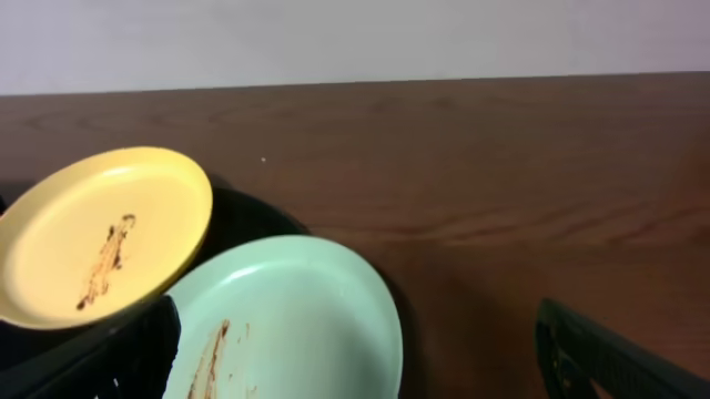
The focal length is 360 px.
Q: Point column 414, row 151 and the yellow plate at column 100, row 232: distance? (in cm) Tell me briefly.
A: Roughly 33.8 cm.
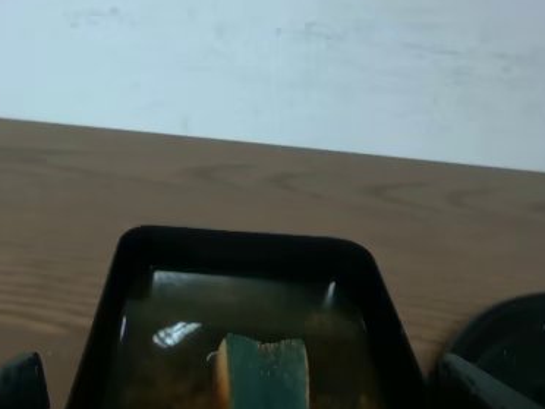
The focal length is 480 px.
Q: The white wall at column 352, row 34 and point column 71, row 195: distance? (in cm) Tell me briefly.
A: Roughly 36.0 cm.
